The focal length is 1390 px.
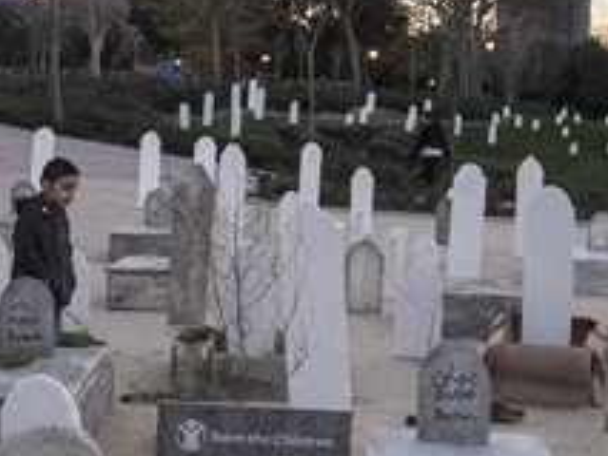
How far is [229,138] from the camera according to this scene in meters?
32.4

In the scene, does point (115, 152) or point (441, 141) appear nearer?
point (441, 141)

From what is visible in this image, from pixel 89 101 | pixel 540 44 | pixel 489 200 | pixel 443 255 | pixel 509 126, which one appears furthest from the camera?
pixel 540 44

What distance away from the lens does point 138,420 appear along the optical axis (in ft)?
31.3

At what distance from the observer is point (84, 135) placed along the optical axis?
1383 inches

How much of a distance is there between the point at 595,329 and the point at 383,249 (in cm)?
421

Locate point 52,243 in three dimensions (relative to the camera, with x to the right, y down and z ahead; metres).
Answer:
(-1.68, 0.10, 9.24)

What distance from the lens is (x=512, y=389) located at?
10.4 meters

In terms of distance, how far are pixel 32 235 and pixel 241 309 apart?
1753mm

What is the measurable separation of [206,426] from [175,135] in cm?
2615

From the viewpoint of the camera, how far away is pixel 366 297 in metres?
13.9

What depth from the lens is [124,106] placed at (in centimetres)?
4066

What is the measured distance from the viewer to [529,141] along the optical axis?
145 ft

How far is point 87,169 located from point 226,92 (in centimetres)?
1782

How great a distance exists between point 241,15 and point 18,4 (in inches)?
1135

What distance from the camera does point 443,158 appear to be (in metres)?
28.0

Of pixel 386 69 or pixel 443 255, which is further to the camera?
pixel 386 69

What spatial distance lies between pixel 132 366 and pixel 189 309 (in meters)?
0.73

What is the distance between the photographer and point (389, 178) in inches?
1085

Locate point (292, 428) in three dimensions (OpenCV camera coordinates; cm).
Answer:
(-6, 100, 697)

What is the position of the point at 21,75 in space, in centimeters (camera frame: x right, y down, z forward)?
(-1062, -573, 5143)

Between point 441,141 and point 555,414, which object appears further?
point 441,141

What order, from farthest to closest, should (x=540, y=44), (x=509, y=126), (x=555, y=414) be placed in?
1. (x=540, y=44)
2. (x=509, y=126)
3. (x=555, y=414)
